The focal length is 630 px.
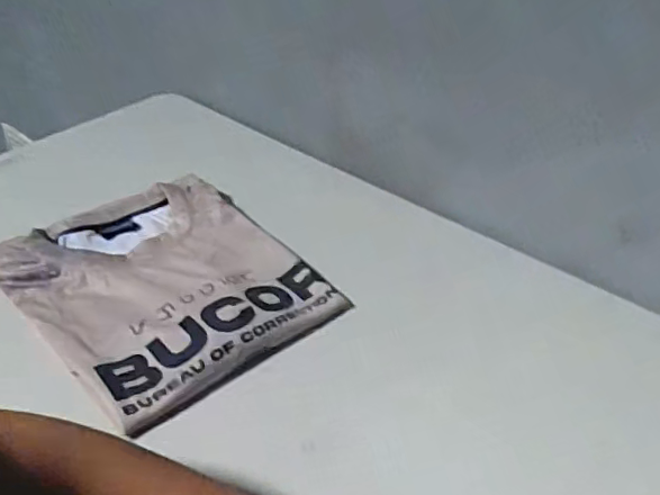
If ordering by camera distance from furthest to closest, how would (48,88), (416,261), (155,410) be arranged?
(48,88), (416,261), (155,410)

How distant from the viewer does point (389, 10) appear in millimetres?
613

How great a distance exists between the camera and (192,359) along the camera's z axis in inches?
21.64

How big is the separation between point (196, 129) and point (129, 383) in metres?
0.502

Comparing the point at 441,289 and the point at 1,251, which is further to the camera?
the point at 441,289

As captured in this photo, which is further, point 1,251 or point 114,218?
point 114,218

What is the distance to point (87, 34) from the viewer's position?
1205mm

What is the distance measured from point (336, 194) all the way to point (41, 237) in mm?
381

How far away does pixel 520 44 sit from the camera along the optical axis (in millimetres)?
652

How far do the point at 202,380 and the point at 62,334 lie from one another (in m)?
0.141

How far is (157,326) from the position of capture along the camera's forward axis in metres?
0.584

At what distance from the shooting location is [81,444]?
0.383 m

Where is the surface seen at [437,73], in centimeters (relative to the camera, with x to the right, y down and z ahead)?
(12.4, -20.0, 72.8)

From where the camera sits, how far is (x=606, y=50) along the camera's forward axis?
0.606 metres

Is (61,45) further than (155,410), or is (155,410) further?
(61,45)

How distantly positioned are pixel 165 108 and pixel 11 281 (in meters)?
0.428

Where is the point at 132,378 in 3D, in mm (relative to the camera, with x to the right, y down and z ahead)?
(-170, 113, 548)

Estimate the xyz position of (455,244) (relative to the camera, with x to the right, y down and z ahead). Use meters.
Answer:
(0.154, -0.003, 0.774)

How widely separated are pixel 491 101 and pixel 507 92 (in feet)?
0.128

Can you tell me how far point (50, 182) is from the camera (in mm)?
1090

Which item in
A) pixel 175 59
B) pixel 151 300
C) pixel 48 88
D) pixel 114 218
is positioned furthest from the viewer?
pixel 48 88

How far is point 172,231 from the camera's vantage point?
0.690 m

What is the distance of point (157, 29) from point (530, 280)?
731 mm
